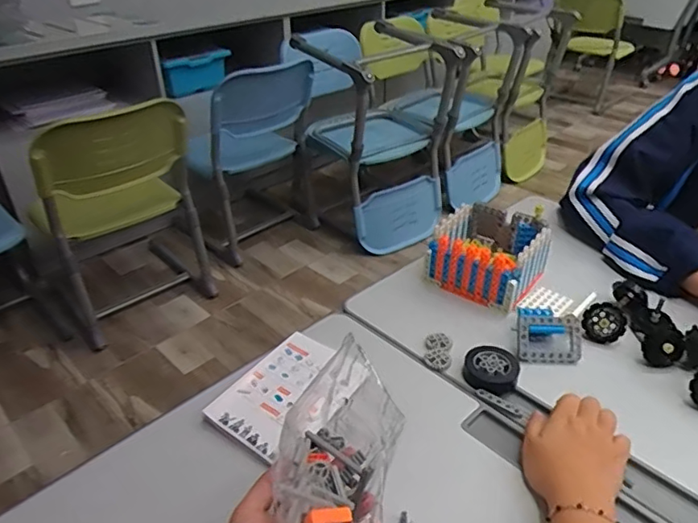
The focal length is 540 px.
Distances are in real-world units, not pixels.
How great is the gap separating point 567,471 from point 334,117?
160.7 centimetres

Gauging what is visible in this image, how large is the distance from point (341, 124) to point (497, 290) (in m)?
1.367

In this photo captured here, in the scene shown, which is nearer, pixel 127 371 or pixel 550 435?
pixel 550 435

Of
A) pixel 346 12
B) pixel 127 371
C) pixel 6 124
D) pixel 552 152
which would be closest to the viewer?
pixel 127 371

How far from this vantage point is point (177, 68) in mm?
1923

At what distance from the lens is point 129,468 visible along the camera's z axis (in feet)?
1.746

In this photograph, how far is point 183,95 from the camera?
6.634 ft

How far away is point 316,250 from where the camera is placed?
1999 millimetres

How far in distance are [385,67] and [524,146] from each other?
65.7 cm

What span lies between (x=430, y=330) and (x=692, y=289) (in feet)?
1.153

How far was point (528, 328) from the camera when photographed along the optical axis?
0.627 metres

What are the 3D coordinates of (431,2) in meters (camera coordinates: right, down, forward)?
(0.367, -1.150, 2.393)

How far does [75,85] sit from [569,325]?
179.5cm

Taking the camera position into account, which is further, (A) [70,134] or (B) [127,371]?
(B) [127,371]

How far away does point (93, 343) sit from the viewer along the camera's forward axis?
1516 millimetres

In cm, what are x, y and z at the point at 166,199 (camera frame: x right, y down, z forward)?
(-52.7, -18.0, 154.3)

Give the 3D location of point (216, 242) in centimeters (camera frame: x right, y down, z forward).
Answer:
(-50.2, -7.2, 203.7)

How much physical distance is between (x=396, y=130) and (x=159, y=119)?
966 mm

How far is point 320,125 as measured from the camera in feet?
6.163

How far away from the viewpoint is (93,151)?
4.145ft

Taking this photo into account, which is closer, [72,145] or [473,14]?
[72,145]

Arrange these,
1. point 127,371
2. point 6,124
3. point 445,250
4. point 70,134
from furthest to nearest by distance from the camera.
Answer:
point 6,124
point 127,371
point 70,134
point 445,250

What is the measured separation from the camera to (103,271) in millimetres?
1821
